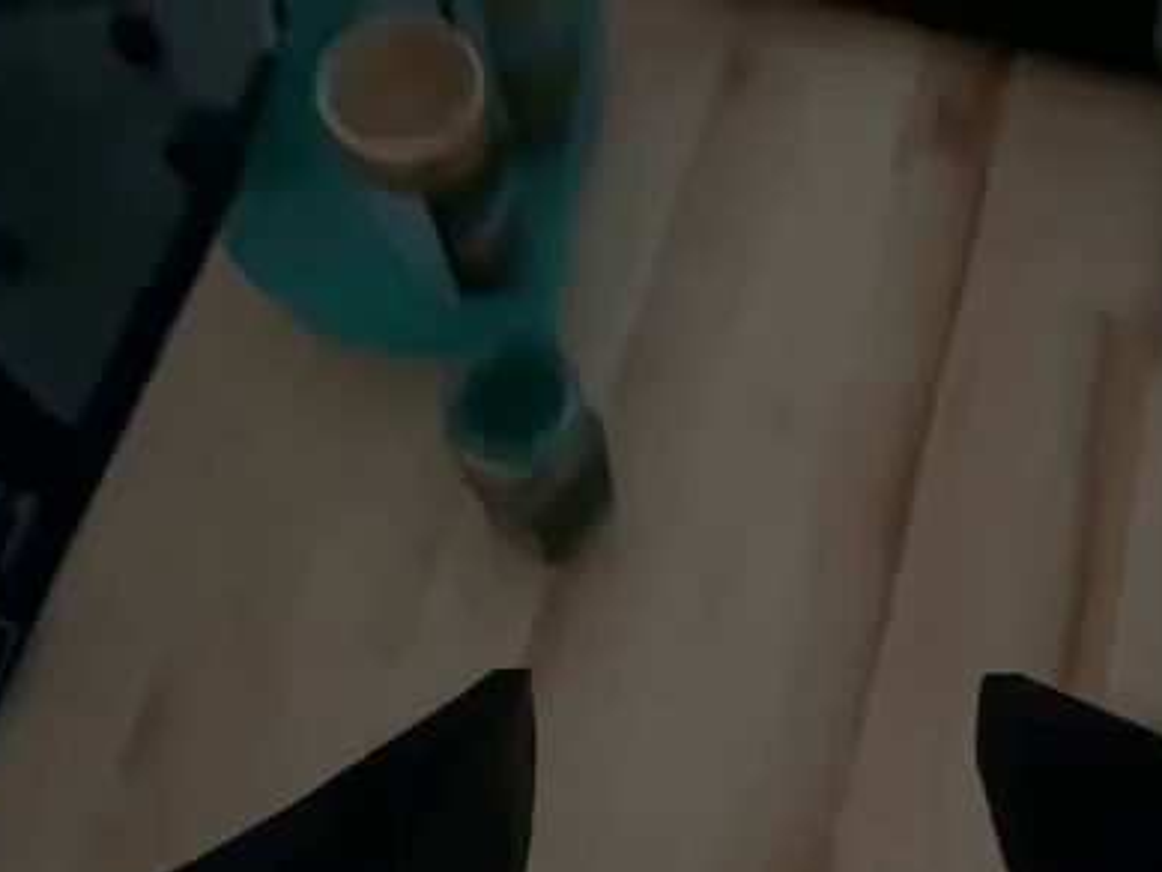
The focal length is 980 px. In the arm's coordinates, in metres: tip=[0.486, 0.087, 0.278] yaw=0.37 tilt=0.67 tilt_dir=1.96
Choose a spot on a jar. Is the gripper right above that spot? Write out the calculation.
Jar: at (527, 449)
Spot straight below the gripper: (721, 818)
Error right in the picture ~ -0.062 m
Error up in the picture ~ 0.108 m
Picture right, in the arm's axes = (cos(yaw), sin(yaw)) = (cos(0.37), sin(0.37)) = (0.932, 0.362)
Picture up, in the arm's axes = (-sin(yaw), cos(yaw)) = (-0.362, 0.932)
Move = error right * picture right + error up * picture up = -0.062 * (0.932, 0.362) + 0.108 * (-0.362, 0.932) = (-0.097, 0.078) m
Goal = tip + move = (0.486, 0.087) + (-0.097, 0.078) = (0.389, 0.165) m
Length of the move = sqrt((-0.097)**2 + 0.078**2) = 0.124 m
Lined up (within 0.02 m)? 0.124 >= 0.02, so no
